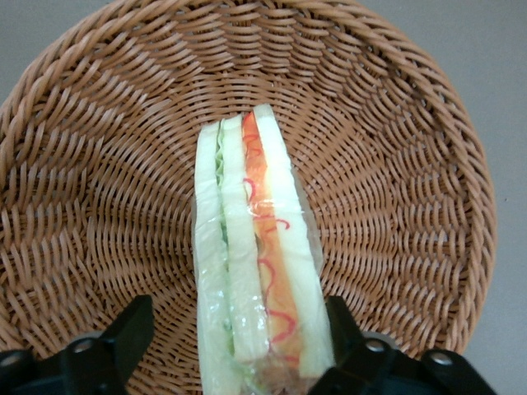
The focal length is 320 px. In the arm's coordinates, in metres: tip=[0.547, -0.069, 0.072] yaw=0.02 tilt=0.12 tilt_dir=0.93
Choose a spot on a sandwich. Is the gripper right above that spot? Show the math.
Sandwich: pixel (255, 271)
Spot straight below the gripper: (242, 303)
Gap right in the image ≈ 0.006 m
Gap up in the image ≈ 0.027 m
Image right, in the arm's axes = (cos(yaw), sin(yaw)) = (cos(0.02), sin(0.02)) = (1.000, 0.020)
Image up, in the arm's axes = (-sin(yaw), cos(yaw)) = (-0.020, 1.000)
Move = gap right · image right + gap up · image up = 0.006 · (1.000, 0.020) + 0.027 · (-0.020, 1.000) = (0.005, 0.027) m
Target = tip + move = (0.547, -0.069) + (0.005, 0.027) = (0.552, -0.042) m
Length of the move = √(0.005² + 0.027²) = 0.027 m
Lined up (within 0.02 m)? 0.027 ≥ 0.02, so no
